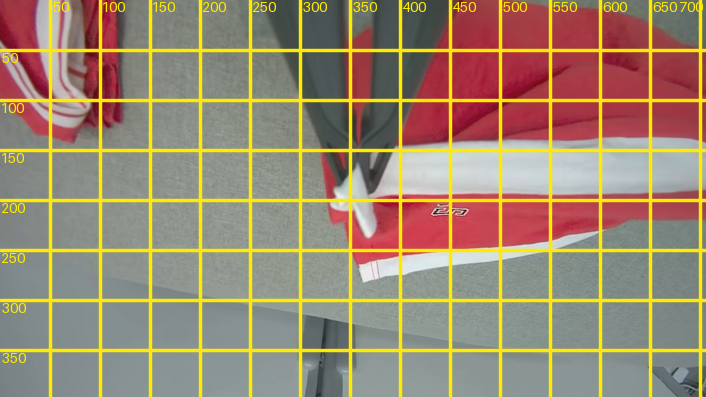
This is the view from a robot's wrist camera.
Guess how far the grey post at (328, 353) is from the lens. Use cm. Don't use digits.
fifty-three centimetres

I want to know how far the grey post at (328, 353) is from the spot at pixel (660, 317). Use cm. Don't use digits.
forty-nine centimetres

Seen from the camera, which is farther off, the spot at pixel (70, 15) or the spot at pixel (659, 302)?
the spot at pixel (659, 302)

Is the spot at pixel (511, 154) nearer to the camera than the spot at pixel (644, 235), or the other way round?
the spot at pixel (511, 154)

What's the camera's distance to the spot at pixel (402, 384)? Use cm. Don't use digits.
fifty-one centimetres

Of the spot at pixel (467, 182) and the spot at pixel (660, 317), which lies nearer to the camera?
the spot at pixel (467, 182)

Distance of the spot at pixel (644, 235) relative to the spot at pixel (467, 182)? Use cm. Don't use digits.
twenty-four centimetres

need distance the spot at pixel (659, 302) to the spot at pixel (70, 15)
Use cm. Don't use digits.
fifty-seven centimetres

